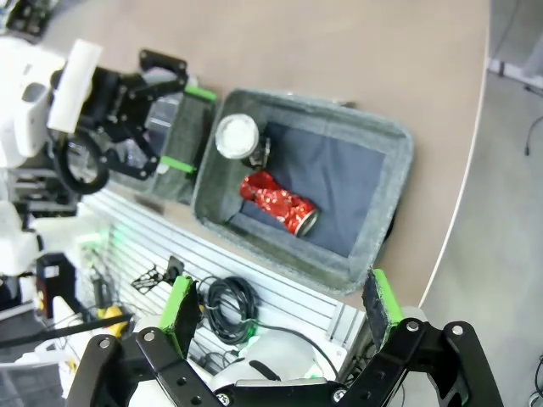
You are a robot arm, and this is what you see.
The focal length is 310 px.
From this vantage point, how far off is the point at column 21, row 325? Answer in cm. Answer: ~255.2 centimetres
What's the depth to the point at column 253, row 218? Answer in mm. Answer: ~514 millimetres
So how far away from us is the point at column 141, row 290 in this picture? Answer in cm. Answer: ~70.9 centimetres
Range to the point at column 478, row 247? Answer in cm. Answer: ~109.8 centimetres
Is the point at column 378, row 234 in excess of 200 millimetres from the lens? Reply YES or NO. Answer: YES
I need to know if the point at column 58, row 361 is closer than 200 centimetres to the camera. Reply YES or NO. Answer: YES
